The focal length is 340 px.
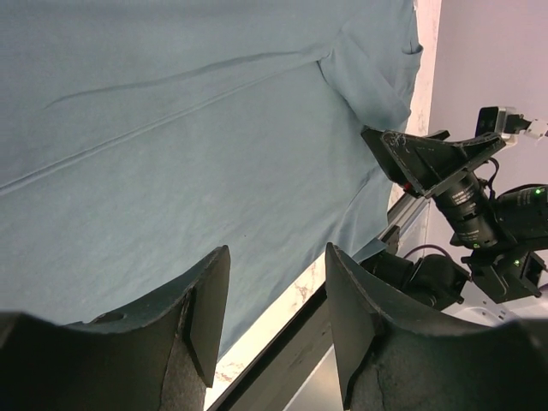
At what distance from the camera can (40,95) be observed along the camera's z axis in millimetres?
176

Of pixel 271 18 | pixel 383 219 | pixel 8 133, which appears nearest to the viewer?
pixel 8 133

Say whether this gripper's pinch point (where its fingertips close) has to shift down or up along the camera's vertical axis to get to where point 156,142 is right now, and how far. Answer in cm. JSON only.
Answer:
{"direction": "up", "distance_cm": 6.4}

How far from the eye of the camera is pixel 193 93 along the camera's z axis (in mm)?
245

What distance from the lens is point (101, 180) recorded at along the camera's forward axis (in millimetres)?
212

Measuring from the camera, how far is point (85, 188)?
0.675 feet

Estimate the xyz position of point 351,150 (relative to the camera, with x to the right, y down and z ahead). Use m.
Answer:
(0.099, -0.077, 0.456)

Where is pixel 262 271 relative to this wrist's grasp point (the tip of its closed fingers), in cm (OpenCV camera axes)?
(-1.6, 5.3, 22.3)

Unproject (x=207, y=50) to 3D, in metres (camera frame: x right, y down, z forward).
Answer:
(-0.052, -0.115, 0.245)

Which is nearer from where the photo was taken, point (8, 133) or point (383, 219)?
point (8, 133)

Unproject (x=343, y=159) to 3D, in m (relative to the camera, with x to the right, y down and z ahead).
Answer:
(0.086, -0.063, 0.447)

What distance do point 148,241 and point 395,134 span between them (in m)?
0.277

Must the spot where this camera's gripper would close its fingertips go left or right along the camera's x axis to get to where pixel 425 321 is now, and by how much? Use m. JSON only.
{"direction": "right", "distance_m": 0.030}

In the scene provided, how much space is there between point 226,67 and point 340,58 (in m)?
0.158

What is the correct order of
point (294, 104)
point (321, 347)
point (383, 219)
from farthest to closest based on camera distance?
point (383, 219), point (321, 347), point (294, 104)

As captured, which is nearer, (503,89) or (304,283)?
(304,283)

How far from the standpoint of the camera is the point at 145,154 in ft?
0.754

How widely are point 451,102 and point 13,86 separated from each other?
0.722 metres

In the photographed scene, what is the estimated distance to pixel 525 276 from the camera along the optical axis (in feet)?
1.358

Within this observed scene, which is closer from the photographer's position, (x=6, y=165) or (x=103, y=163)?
(x=6, y=165)

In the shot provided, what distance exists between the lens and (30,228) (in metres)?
0.189

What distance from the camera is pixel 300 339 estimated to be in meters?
0.481

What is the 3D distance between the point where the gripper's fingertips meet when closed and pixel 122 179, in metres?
0.131

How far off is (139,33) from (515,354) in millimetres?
239

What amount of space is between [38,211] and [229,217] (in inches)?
5.94

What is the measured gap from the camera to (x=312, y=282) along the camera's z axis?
1.554 feet

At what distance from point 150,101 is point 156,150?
0.109 feet
